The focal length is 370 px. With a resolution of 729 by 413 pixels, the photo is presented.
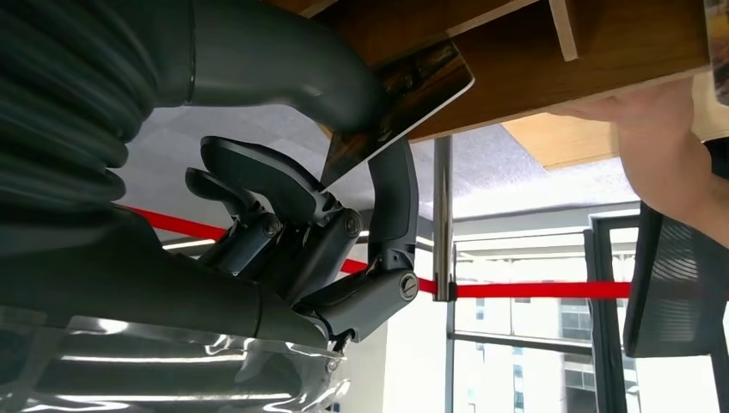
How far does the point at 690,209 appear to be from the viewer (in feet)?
1.243

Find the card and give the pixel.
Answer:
(398, 102)

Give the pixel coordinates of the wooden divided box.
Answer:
(550, 70)
